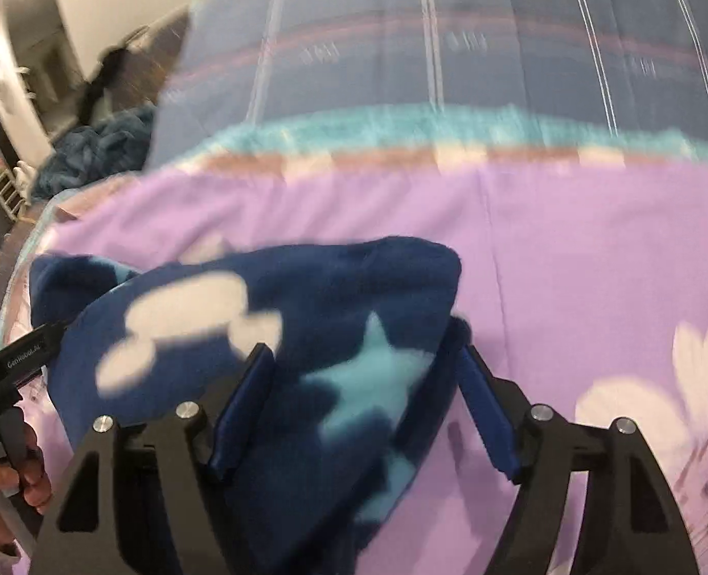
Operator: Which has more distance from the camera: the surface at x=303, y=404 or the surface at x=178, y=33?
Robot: surface at x=178, y=33
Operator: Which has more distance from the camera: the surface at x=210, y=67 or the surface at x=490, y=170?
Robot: surface at x=210, y=67
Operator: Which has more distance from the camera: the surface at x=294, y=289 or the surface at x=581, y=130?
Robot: surface at x=581, y=130
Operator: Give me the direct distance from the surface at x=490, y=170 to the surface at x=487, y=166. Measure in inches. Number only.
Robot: 0.3
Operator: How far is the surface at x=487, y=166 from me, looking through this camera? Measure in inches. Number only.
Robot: 12.2
